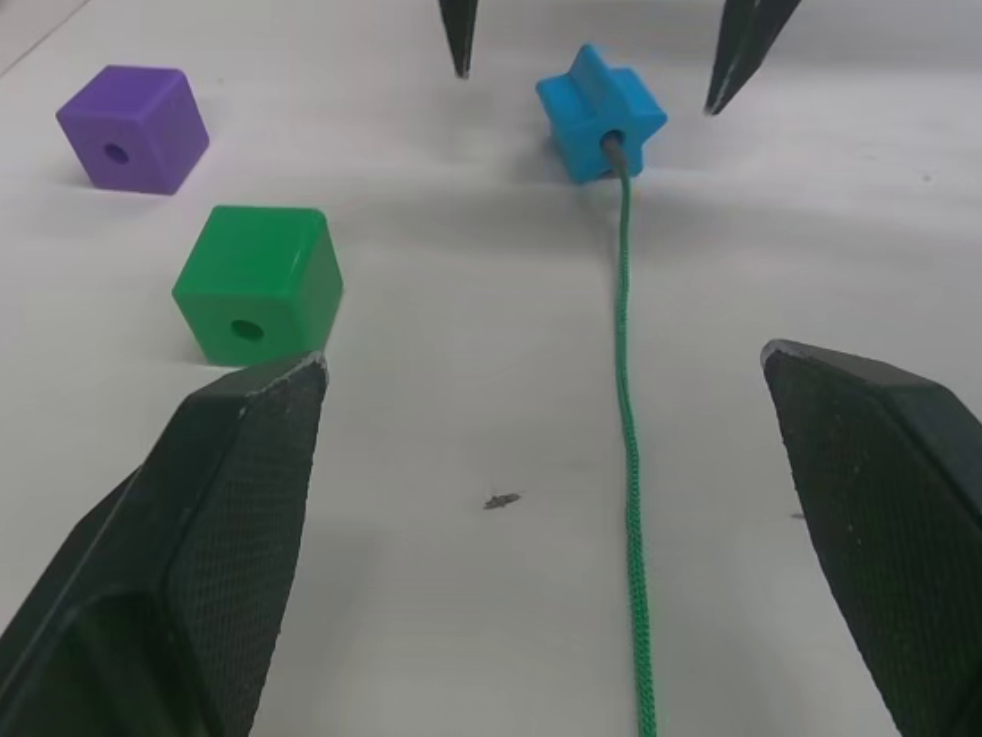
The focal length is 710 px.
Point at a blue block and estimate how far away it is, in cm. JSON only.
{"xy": [603, 113], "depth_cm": 20.2}
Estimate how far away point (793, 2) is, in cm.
18.1
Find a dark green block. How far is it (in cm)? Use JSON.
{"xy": [260, 285], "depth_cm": 15.8}
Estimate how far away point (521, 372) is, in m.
0.17
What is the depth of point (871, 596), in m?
0.07
